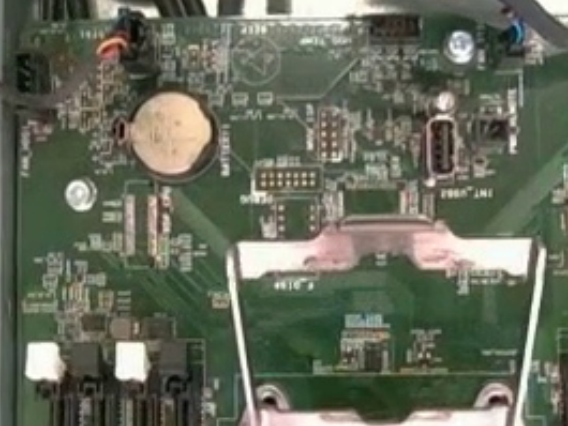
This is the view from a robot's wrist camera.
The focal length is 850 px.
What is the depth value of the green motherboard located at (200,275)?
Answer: 21.2 centimeters
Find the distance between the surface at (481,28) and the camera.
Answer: 20.9 centimeters
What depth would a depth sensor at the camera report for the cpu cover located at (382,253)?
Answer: 20.5 centimeters
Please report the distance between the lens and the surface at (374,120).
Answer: 21.1 centimeters
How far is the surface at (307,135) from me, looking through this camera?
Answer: 21.2 centimeters
